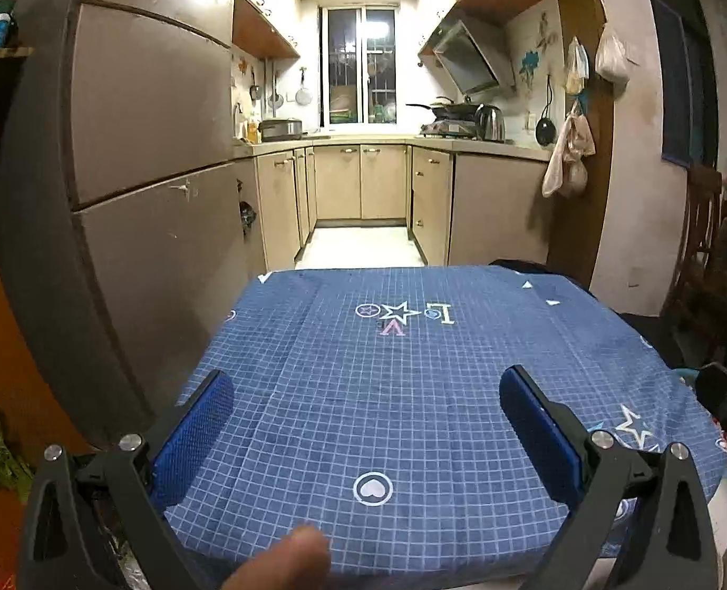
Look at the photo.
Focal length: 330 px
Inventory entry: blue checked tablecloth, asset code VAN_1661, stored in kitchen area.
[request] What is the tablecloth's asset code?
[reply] The tablecloth's asset code is VAN_1661.
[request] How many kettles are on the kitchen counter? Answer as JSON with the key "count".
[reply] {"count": 1}
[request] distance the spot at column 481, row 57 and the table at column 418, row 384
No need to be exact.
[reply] approximately 1.96 m
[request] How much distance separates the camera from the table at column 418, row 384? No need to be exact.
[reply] approximately 0.38 m
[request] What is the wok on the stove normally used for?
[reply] It is normally used for frying or stir-frying food.
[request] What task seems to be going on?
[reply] No clear task yet; gripper open over a table
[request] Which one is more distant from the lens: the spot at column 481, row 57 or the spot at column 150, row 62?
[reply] the spot at column 481, row 57
